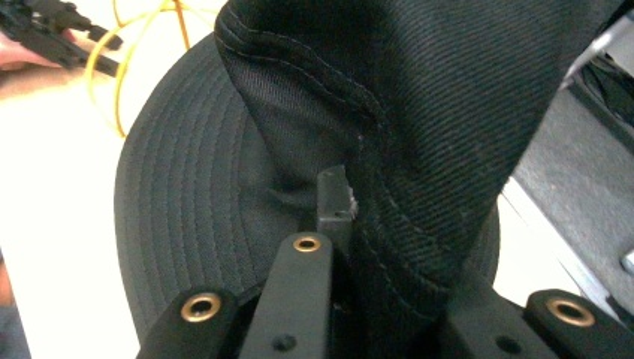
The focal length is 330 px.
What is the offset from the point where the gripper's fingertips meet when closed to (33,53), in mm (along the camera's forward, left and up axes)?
(282, 354, 160)

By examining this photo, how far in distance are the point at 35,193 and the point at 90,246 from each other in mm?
99

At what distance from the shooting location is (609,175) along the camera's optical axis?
4.664ft

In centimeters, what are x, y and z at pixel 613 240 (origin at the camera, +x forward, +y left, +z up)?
(127.2, -117.1, -24.0)

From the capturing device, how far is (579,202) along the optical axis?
52.40 inches

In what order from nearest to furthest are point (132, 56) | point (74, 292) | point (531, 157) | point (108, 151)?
point (74, 292) < point (108, 151) < point (132, 56) < point (531, 157)

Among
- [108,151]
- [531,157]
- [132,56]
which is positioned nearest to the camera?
[108,151]

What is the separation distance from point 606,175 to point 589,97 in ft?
1.346

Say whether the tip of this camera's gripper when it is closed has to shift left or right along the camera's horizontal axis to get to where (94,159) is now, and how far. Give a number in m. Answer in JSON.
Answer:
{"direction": "left", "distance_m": 0.297}

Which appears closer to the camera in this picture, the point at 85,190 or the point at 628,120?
the point at 85,190

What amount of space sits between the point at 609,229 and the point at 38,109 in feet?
5.881

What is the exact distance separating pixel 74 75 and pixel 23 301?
308 mm

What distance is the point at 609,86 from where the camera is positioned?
1631 mm

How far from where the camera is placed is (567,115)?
5.036 feet

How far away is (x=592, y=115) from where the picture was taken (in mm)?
1567

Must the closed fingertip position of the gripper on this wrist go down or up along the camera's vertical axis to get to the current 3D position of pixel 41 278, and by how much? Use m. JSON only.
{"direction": "down", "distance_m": 0.103}

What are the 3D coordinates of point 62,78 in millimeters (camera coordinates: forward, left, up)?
(461, 364, 144)

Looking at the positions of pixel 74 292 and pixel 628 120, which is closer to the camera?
pixel 74 292

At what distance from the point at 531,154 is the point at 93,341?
5.226 ft

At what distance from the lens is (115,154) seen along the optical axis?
1.404ft

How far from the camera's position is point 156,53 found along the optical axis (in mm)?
509

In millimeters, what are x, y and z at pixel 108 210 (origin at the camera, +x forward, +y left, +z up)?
(397, 255, -38)

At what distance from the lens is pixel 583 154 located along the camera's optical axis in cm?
144.9

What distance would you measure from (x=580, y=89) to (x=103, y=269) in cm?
203.2

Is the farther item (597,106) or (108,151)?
(597,106)

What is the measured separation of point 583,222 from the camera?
1.290 meters

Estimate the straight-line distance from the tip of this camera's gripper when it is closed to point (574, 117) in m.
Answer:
1.904
